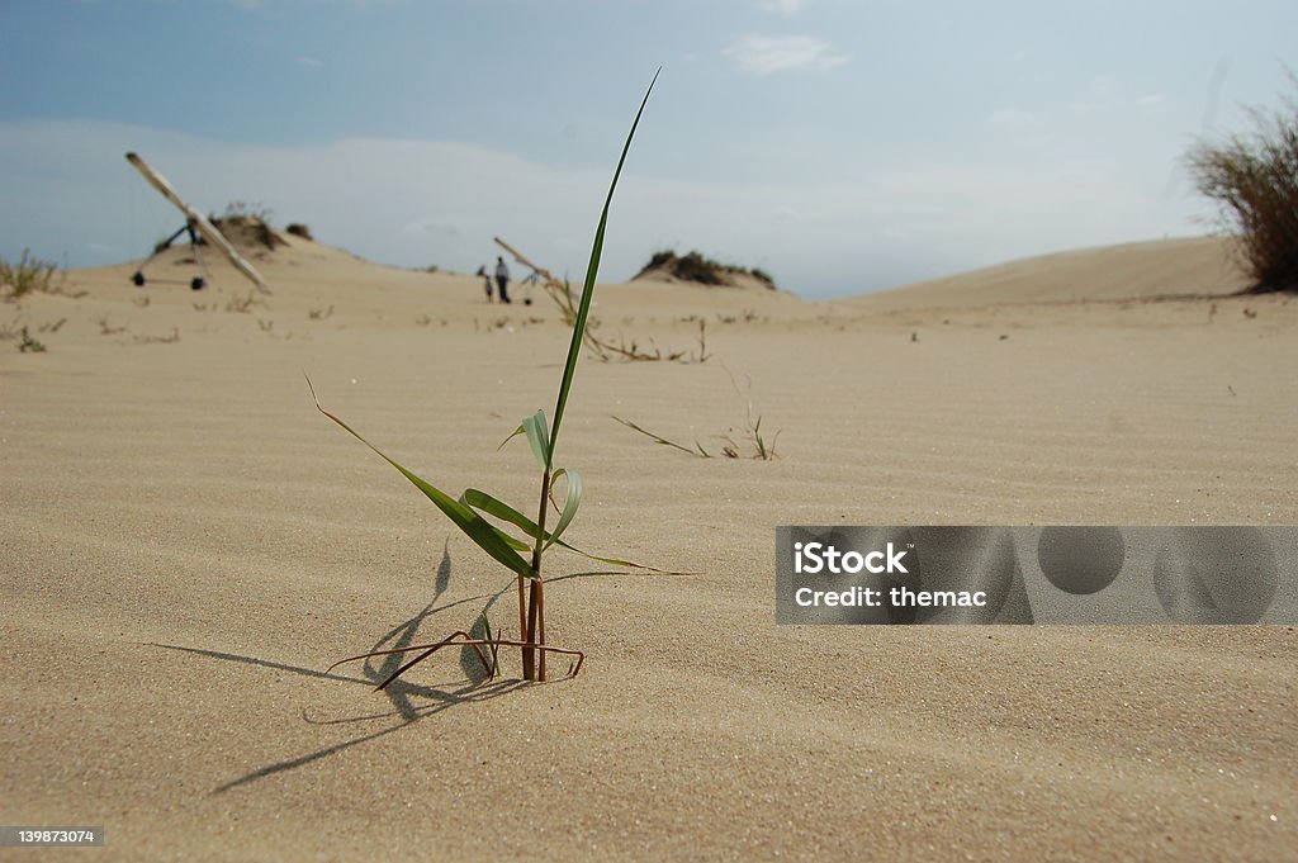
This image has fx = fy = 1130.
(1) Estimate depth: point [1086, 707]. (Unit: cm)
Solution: 68.5cm
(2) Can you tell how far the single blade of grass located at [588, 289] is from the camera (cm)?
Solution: 59.0cm
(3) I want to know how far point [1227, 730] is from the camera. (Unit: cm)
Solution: 65.7cm
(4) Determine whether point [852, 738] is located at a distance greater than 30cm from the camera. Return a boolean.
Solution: True
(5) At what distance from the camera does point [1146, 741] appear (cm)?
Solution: 65.0cm
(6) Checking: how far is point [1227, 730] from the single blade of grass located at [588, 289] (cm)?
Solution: 44.9cm
